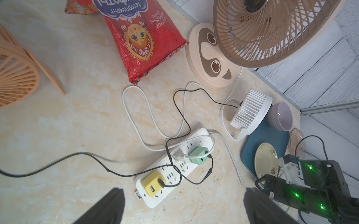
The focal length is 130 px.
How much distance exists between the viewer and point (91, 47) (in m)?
0.297

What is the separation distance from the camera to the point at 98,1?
0.835 feet

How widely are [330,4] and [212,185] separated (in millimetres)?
434

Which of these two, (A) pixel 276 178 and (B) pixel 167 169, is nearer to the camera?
(B) pixel 167 169

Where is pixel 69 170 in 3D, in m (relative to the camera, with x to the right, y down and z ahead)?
(-0.214, 0.106, 0.252)

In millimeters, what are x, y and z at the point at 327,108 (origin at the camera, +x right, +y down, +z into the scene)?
(724, -17, 654)

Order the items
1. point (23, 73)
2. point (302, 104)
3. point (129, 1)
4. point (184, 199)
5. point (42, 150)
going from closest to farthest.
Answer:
point (23, 73) < point (42, 150) < point (129, 1) < point (184, 199) < point (302, 104)

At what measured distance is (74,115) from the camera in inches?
10.51

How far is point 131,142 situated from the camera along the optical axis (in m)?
0.313

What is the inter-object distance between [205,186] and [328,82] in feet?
2.272

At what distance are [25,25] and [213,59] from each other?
1.472 feet

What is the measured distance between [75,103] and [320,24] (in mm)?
461

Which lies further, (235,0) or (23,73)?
(235,0)

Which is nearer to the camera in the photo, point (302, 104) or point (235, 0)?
point (235, 0)

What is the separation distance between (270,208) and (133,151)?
0.292 m

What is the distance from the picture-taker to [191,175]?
374mm

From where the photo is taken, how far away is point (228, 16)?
1.094 feet

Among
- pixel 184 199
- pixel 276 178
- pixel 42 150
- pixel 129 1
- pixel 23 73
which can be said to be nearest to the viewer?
pixel 23 73

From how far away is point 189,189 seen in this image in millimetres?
364

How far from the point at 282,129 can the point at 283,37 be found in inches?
16.24

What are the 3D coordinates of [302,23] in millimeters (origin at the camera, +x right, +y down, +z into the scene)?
(219, -149, 239)

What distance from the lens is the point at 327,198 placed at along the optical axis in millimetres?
288

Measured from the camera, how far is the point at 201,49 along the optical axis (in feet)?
1.400
